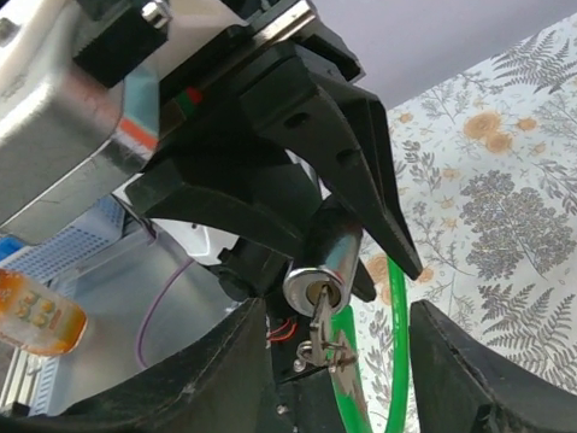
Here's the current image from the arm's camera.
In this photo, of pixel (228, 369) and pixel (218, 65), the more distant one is pixel (218, 65).
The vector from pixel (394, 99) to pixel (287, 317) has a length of 0.401 m.
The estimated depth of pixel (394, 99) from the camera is 0.801 m.
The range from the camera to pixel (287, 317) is 0.585 m.
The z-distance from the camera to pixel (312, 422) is 0.515 m.
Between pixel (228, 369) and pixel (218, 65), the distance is 0.088 m.
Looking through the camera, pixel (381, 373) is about 0.505 m away.
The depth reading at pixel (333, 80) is 0.168 m.
